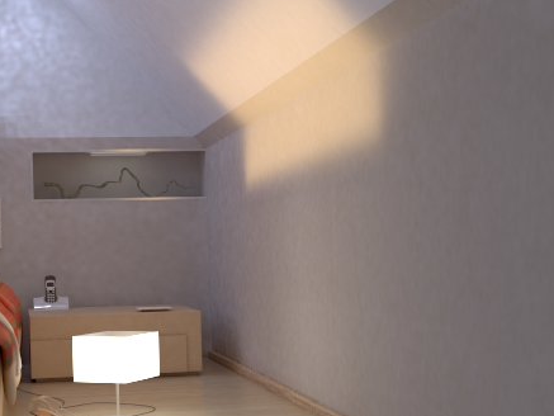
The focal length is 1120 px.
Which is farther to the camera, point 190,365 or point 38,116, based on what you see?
point 38,116

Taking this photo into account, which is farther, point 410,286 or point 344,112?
point 344,112

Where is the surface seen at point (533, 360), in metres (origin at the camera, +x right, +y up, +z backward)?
(0.56, -0.34, -2.49)

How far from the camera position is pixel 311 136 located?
4299mm

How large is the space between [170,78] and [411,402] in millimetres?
3116

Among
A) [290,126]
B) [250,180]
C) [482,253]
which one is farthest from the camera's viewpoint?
[250,180]

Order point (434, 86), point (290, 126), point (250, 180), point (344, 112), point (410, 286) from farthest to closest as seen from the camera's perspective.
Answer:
point (250, 180) > point (290, 126) > point (344, 112) > point (410, 286) > point (434, 86)

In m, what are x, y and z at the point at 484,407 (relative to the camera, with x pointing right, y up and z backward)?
(0.50, -0.49, -2.74)

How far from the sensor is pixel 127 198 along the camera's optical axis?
6554mm

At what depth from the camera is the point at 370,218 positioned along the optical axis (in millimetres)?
3597

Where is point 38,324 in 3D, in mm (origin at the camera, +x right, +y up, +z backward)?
(-1180, -574, -5494)

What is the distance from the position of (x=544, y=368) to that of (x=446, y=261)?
592 mm

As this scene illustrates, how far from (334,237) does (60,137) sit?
2.91m

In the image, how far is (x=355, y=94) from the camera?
374 cm

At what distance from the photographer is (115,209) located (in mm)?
6538

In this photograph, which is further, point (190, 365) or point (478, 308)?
point (190, 365)

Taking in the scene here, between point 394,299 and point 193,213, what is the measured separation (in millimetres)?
3380

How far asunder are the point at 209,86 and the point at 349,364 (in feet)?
6.67

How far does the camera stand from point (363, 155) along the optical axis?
12.0 ft

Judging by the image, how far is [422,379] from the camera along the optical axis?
10.4 ft

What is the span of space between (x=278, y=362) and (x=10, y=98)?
2.53 metres

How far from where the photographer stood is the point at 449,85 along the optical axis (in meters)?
2.94

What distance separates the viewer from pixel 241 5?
416 cm
